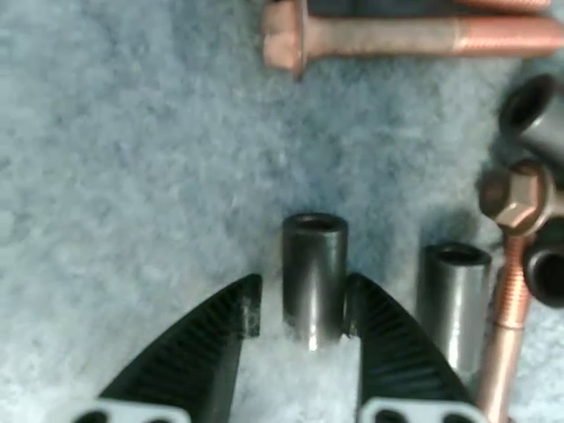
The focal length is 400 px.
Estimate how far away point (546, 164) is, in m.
0.101
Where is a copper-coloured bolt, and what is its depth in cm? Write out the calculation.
Pixel: (520, 198)
Edge pixels: (505, 172), (538, 228)
Size in the image = sqrt((538 - 505)^2 + (228 - 172)^2) = 65 px
Actual size: about 1.6 cm
Depth = focal length * actual size / size in the image = 400 * 1.6 / 65 = 9.8 cm
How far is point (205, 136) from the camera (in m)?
0.105
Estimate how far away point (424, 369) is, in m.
0.085
